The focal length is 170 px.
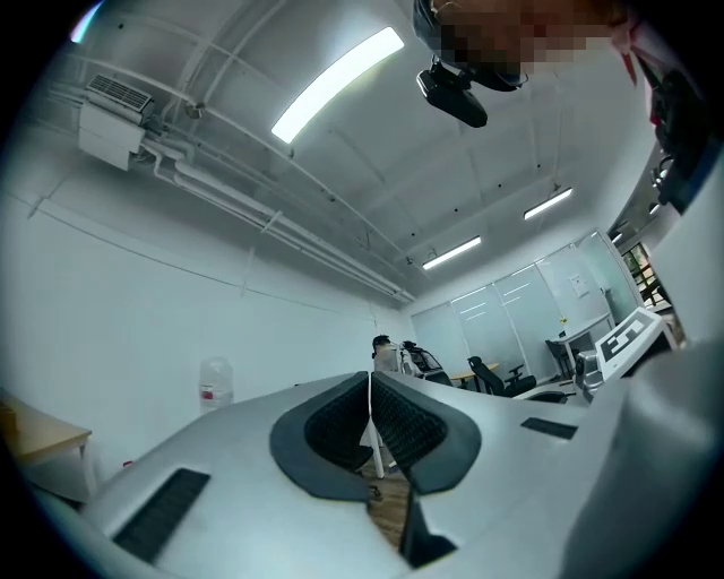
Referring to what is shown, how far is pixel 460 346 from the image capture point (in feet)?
11.490

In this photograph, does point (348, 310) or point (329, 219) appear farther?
point (348, 310)

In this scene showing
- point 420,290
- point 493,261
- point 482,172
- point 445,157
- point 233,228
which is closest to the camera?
point 233,228

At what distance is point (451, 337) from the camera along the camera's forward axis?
3690 millimetres

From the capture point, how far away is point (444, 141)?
77.40 inches

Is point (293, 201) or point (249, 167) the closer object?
point (249, 167)

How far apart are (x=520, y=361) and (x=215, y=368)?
4595mm

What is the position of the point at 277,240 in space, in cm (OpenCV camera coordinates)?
(-132.6, -72.3, 228.8)

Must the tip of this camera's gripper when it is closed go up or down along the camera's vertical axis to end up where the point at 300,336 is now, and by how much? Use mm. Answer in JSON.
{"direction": "down", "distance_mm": 522}

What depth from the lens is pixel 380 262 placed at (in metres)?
4.193

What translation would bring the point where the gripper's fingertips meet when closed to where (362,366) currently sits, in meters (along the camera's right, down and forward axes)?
(-0.094, 1.195, 2.484)

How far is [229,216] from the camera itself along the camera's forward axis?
1729 mm

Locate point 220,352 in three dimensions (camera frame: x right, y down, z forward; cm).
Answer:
(-129.5, 55.3, 117.0)

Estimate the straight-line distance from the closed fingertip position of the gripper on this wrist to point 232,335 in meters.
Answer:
1.806

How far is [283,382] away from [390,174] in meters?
3.182

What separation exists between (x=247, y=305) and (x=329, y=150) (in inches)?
86.93

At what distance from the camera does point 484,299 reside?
348.2cm

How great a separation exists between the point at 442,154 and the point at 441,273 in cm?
293.7

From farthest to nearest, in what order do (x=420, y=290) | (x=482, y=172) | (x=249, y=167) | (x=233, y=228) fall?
1. (x=420, y=290)
2. (x=482, y=172)
3. (x=233, y=228)
4. (x=249, y=167)

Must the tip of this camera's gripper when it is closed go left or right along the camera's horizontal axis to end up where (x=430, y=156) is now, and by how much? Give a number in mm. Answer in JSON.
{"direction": "right", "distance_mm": 940}

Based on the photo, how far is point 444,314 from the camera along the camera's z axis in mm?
3990

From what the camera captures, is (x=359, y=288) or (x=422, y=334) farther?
(x=422, y=334)

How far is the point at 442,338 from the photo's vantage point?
381.2 centimetres

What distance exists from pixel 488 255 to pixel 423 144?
3042mm

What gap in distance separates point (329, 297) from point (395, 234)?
6.786 feet

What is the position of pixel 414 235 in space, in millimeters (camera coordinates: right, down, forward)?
(1084, -1247, 3792)

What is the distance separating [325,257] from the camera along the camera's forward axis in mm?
2316
